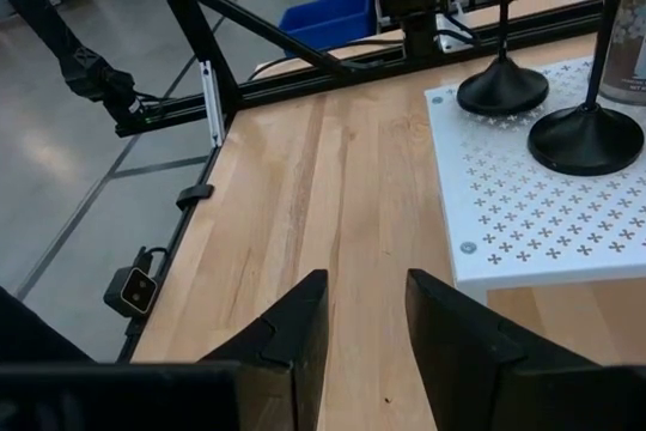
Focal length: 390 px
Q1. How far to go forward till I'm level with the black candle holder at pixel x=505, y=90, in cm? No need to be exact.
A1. 24 cm.

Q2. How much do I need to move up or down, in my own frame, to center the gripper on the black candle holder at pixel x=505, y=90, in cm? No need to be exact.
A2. 4 cm up.

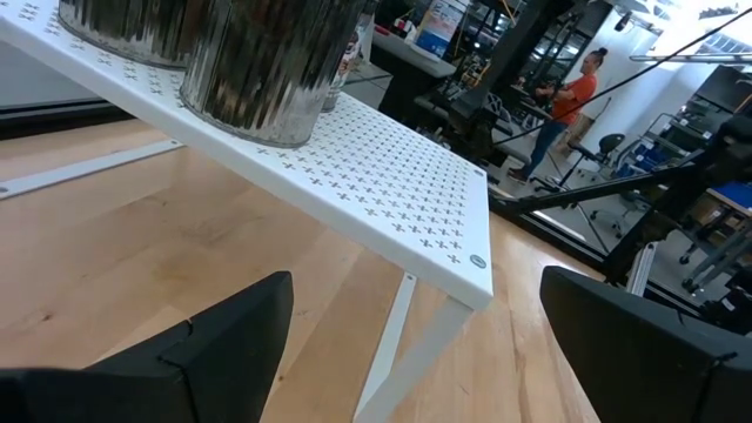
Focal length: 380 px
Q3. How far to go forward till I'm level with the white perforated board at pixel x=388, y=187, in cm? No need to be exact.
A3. 13 cm.

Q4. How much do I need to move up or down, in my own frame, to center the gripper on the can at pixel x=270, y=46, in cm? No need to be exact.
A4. 7 cm up.

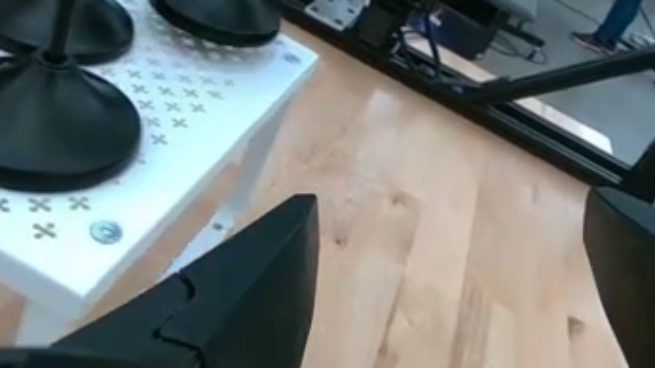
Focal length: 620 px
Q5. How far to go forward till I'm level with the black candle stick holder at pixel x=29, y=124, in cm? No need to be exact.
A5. 8 cm.

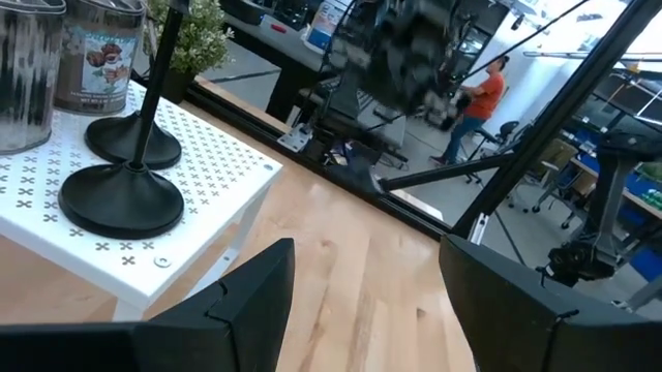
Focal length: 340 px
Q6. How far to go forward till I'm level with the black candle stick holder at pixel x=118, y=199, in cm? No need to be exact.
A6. 8 cm.

